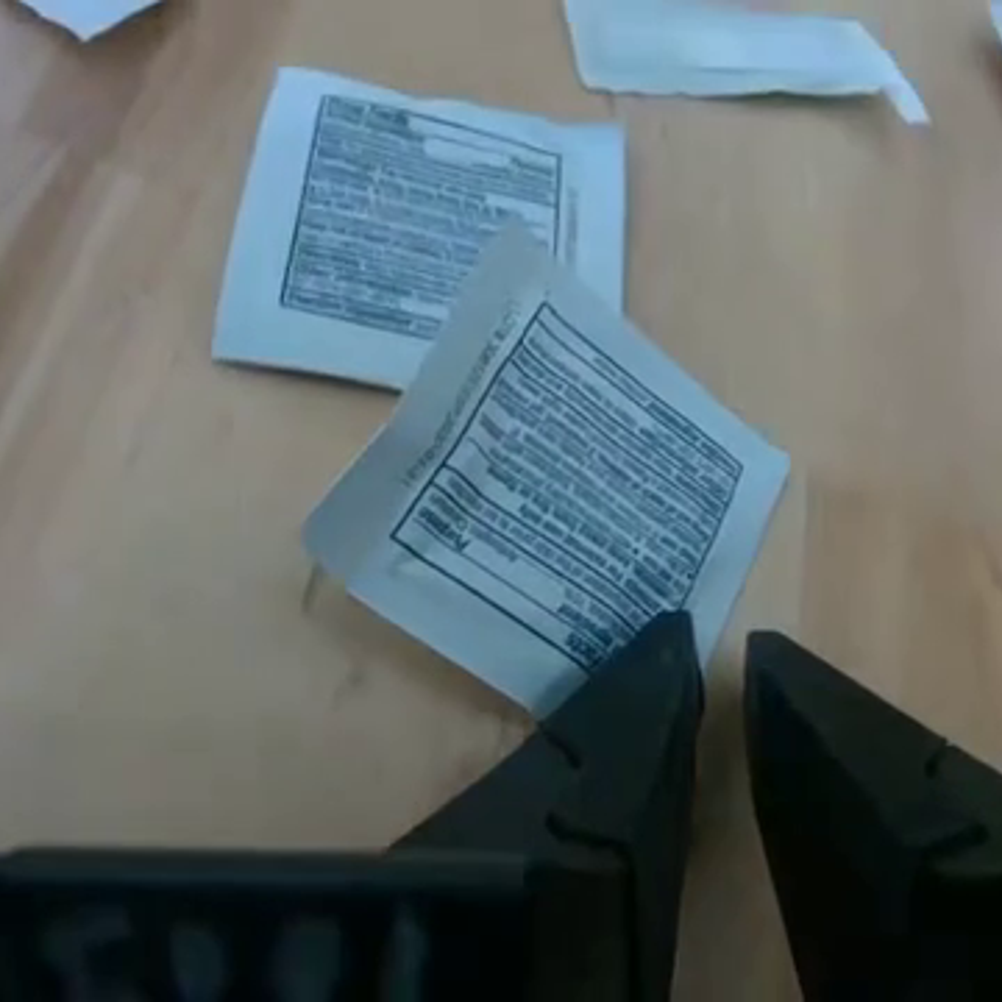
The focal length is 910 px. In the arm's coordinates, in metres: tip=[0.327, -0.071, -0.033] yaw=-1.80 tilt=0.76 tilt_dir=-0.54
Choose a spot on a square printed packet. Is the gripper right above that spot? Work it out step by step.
Square printed packet: pixel (552, 466)
Where the gripper would land: (703, 665)
Offset right in the image ≈ -0.020 m
Offset up in the image ≈ 0.021 m
Image right, in the arm's axes = (cos(yaw), sin(yaw)) = (cos(-1.80), sin(-1.80)) = (-0.227, -0.974)
Image up, in the arm's axes = (-sin(yaw), cos(yaw)) = (0.974, -0.227)
Move = offset right * image right + offset up * image up = -0.020 * (-0.227, -0.974) + 0.021 * (0.974, -0.227) = (0.025, 0.015) m
Target = tip + move = (0.327, -0.071) + (0.025, 0.015) = (0.352, -0.056) m
Distance to move = sqrt(0.025^2 + 0.015^2) = 0.029 m
Lined up (within 0.02 m)? 0.029 >= 0.02, so no
